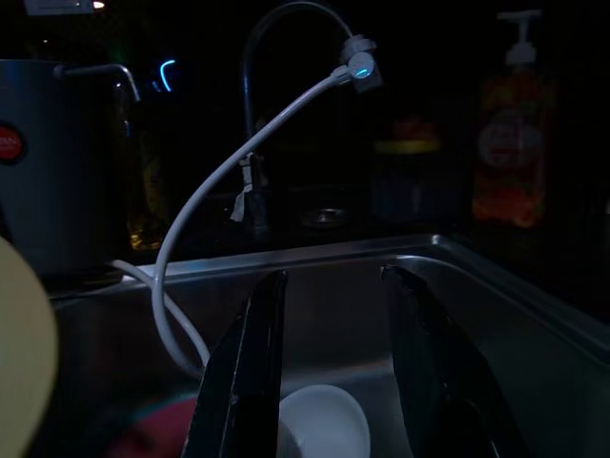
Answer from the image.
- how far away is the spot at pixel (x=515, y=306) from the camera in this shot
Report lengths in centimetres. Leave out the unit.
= 39.3
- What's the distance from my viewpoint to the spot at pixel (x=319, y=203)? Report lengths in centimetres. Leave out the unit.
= 61.7
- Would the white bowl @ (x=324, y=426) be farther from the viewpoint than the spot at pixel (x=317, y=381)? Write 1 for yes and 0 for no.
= 0
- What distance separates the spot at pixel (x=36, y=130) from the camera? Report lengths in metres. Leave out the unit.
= 0.432
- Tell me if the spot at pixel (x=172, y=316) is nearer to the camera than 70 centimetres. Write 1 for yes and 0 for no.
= 1
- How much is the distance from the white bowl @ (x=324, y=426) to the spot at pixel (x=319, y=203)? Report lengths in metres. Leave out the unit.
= 0.320
